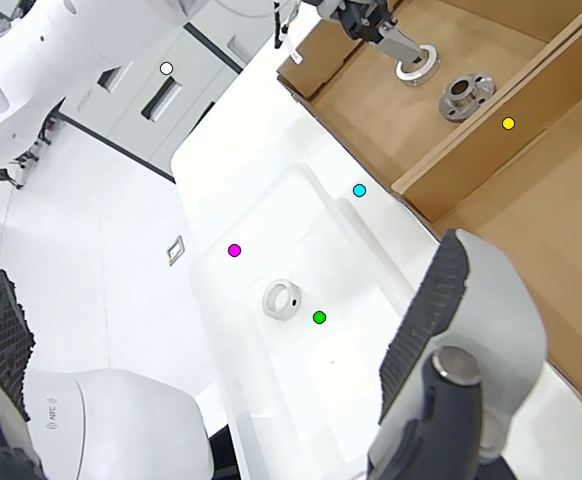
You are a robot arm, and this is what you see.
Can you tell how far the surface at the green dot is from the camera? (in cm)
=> 49.2 cm
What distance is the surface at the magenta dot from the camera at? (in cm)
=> 52.3 cm
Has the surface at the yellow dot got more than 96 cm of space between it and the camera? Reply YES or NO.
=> NO
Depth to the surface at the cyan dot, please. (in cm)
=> 52.9 cm
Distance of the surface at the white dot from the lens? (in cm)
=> 105.4 cm
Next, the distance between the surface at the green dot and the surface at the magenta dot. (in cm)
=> 13.2 cm
